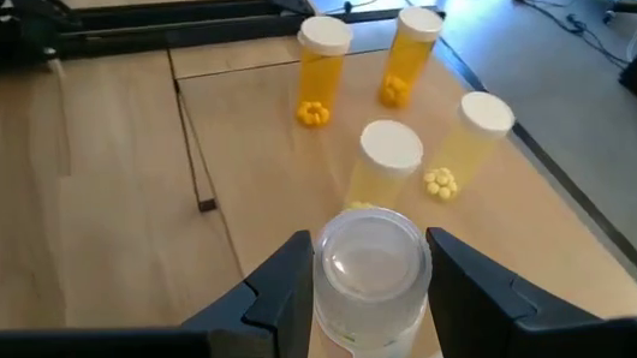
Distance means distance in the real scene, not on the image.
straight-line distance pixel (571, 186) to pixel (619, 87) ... 1015 mm
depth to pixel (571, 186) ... 1637 mm
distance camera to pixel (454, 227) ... 210 mm
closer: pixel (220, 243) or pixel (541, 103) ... Pixel (220, 243)
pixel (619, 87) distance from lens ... 2173 mm
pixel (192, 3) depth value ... 532 mm
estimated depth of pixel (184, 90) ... 246 mm
